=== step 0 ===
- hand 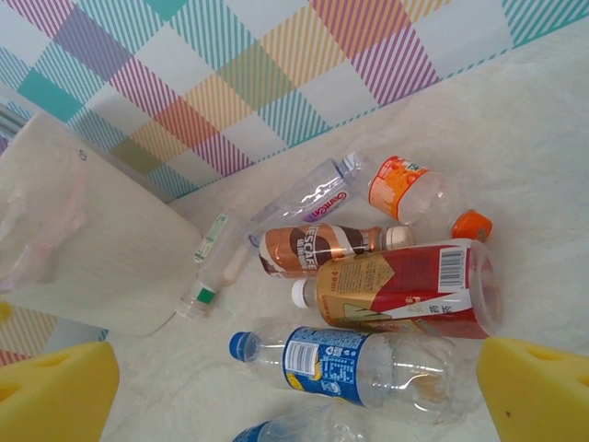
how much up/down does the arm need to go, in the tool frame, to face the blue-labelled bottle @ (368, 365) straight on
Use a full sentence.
In the gripper frame, the vertical correction needed to align with the blue-labelled bottle @ (368, 365) is 13.9 centimeters down.
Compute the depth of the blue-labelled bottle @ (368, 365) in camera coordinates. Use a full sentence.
From the lens, the blue-labelled bottle @ (368, 365) is about 26.5 centimeters away.
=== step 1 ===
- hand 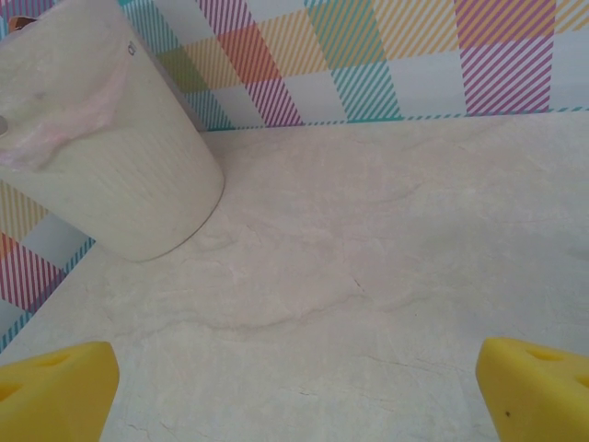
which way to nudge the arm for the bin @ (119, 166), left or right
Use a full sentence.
Relative to the end effector, the bin @ (119, 166) falls on the left.
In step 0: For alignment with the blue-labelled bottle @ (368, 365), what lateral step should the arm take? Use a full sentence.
The left/right displacement of the blue-labelled bottle @ (368, 365) relative to the tool tip is 5.6 centimeters to the right.
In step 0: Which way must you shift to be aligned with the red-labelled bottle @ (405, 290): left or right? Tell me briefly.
The red-labelled bottle @ (405, 290) lies to the gripper's right.
